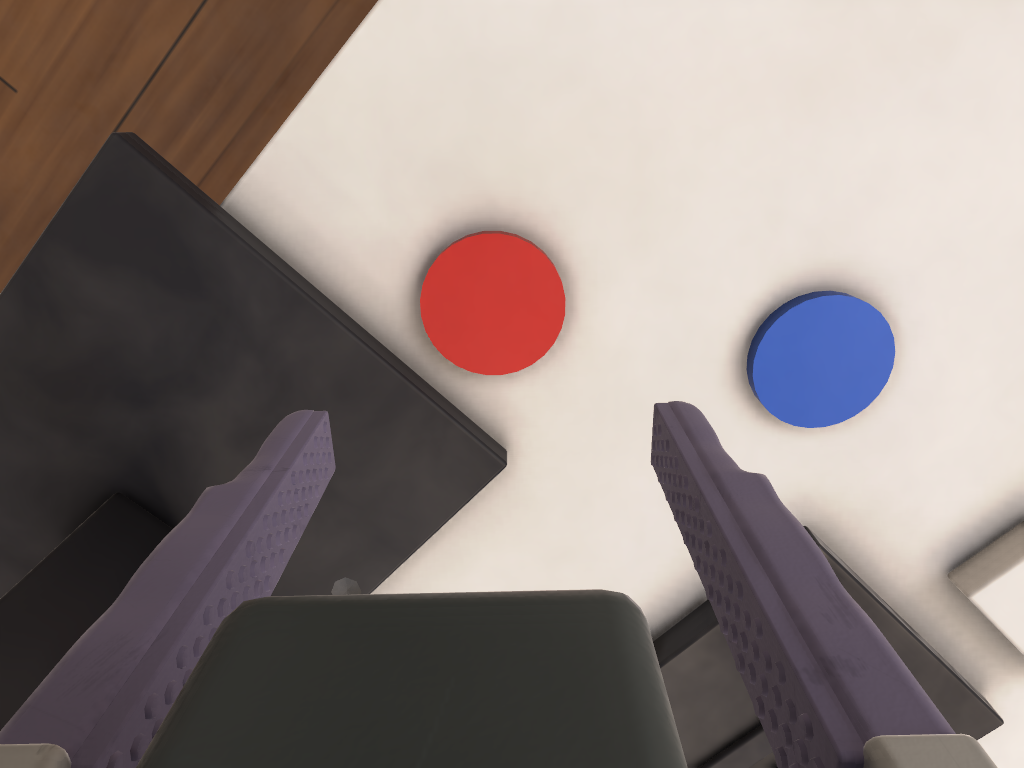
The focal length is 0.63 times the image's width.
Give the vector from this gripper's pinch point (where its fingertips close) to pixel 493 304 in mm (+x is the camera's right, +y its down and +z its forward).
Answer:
(-2, -46, 103)

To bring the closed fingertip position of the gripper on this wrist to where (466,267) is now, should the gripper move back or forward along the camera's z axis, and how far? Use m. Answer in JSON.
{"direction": "forward", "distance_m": 0.098}

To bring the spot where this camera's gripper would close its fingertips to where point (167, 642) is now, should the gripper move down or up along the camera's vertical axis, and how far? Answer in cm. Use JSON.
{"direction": "down", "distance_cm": 2.2}

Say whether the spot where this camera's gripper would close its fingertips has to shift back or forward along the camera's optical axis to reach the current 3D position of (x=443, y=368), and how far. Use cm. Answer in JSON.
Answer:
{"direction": "forward", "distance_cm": 12.2}

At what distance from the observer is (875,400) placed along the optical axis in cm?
29.6

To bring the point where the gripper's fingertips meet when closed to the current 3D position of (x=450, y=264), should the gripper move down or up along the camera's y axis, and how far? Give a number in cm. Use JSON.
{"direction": "up", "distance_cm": 6.1}

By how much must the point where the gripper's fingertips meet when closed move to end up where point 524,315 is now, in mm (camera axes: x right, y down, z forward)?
(10, -42, 105)

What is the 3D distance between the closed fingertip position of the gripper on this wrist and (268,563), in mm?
64

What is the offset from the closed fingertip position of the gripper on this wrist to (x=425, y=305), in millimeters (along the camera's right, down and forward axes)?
(-30, -46, 103)

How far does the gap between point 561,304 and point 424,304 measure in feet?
0.18

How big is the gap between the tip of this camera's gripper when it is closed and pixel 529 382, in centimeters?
12.6

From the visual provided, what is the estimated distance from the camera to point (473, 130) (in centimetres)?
25.5

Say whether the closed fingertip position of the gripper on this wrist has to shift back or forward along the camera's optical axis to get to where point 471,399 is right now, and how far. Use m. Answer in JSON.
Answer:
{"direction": "forward", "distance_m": 0.127}

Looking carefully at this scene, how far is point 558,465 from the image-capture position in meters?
0.31

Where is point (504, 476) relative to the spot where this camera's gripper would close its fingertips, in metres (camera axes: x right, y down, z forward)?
(0.002, 0.030, 0.141)

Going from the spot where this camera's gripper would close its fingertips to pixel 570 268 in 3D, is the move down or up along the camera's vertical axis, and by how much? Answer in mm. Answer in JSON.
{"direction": "up", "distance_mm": 61}

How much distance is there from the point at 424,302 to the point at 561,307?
5.6 cm

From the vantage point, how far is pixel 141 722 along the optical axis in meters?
0.08

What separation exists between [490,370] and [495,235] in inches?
2.24

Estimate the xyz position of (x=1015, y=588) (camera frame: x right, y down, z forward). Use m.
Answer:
(0.238, 0.096, 0.311)
